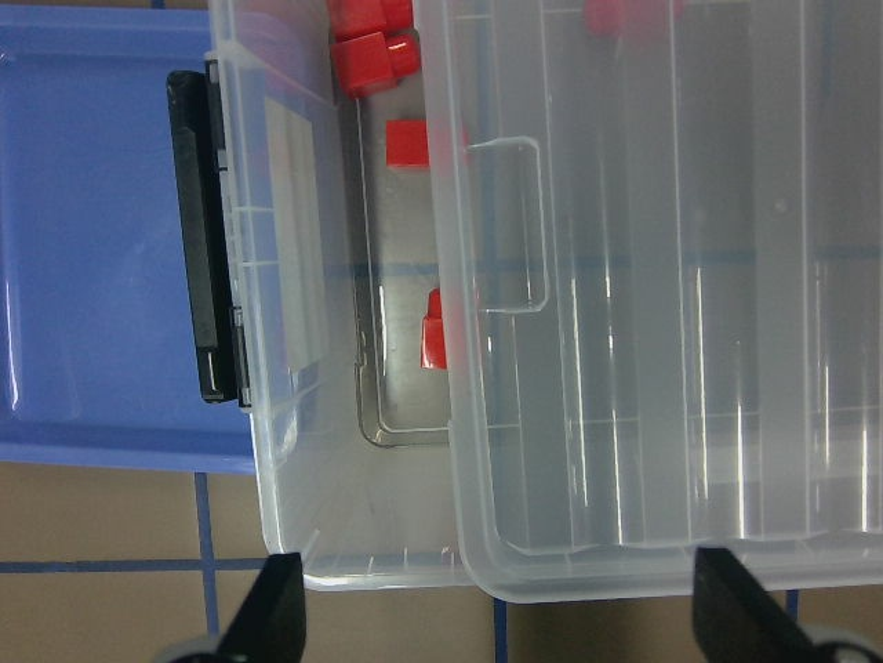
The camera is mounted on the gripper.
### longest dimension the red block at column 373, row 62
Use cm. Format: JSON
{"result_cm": 5.8}

